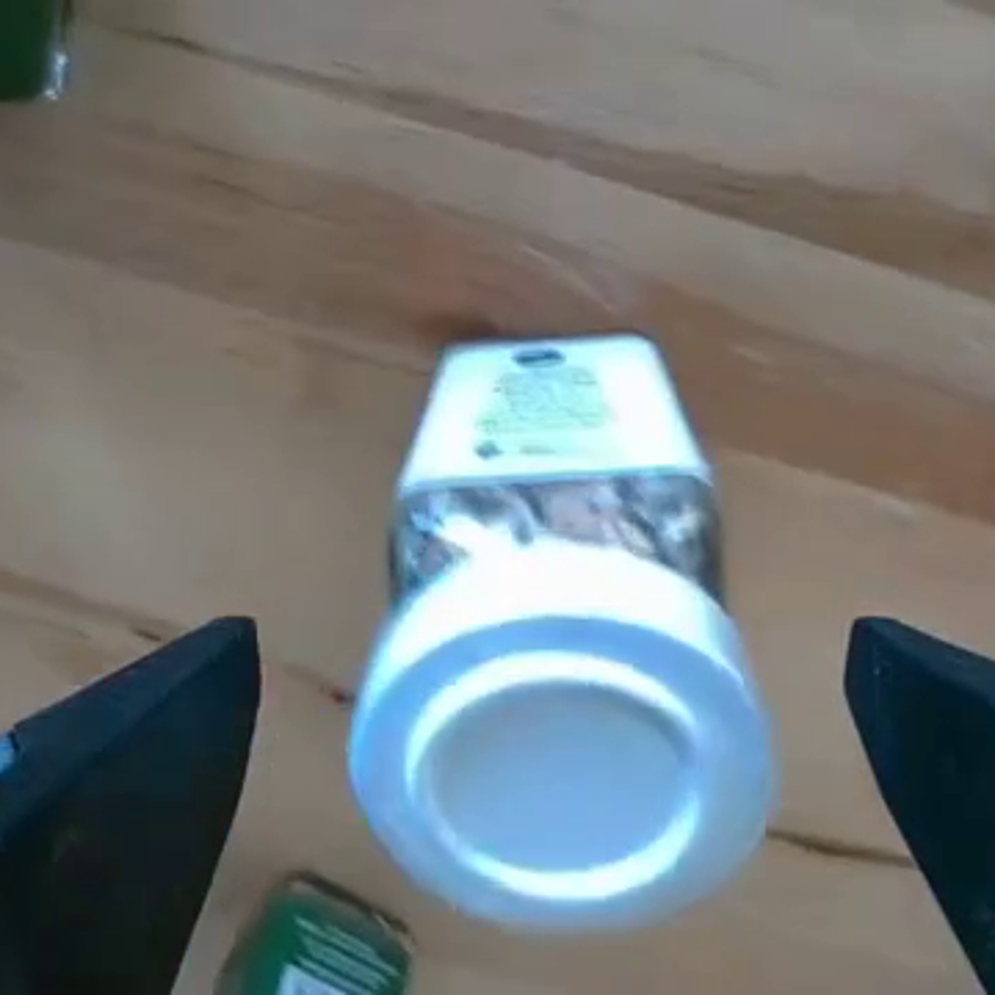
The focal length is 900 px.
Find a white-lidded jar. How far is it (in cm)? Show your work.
Location: (545, 637)
Edge pixels: (380, 631), (739, 631)
Apparent size = 739 − 380 = 359 px
True size ≈ 3.9 cm
Depth = focal length × true size ÷ apparent size = 900 × 3.9 ÷ 359 = 9.8 cm
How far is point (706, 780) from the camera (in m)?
0.09
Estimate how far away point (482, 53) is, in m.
0.16
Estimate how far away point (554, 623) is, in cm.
9.0
